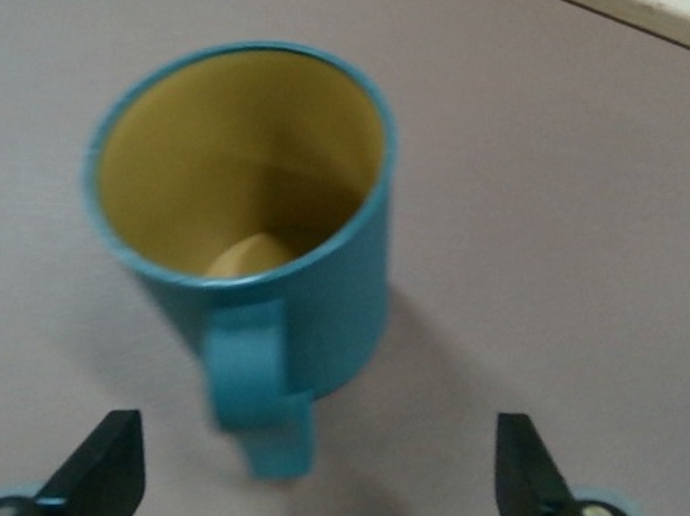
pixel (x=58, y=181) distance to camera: 29 cm
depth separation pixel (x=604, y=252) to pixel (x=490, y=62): 6 cm
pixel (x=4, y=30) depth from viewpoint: 35 cm
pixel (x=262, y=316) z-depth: 15 cm
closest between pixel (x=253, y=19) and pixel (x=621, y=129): pixel (x=621, y=129)
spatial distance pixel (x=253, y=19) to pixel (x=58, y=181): 14 cm
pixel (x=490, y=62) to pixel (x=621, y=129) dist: 7 cm
